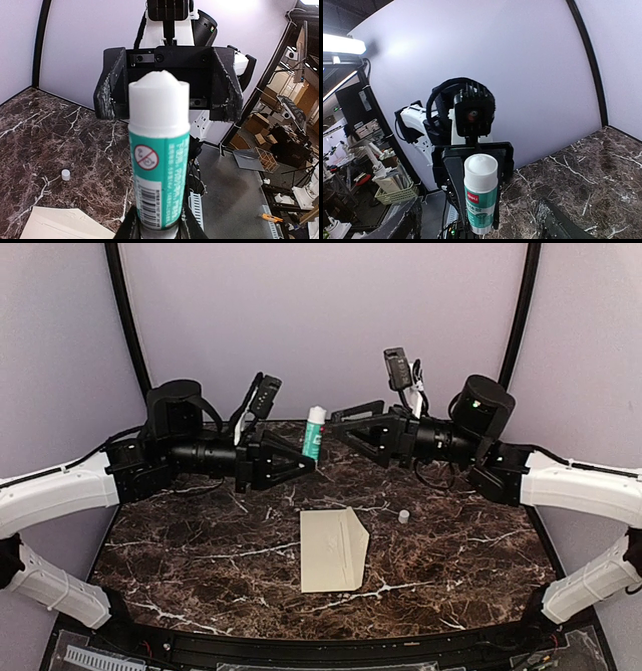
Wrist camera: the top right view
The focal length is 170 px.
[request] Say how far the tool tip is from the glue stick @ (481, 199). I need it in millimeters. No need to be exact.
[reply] That's about 15 mm.
